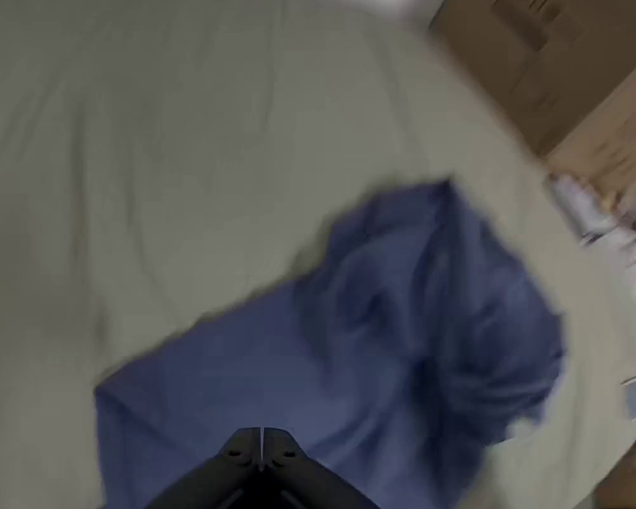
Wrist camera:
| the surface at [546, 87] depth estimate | 24.8 inches |
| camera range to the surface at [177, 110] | 13.6 inches |
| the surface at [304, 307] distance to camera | 11.6 inches |
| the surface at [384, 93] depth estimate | 20.2 inches |
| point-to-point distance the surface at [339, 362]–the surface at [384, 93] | 16.2 inches |
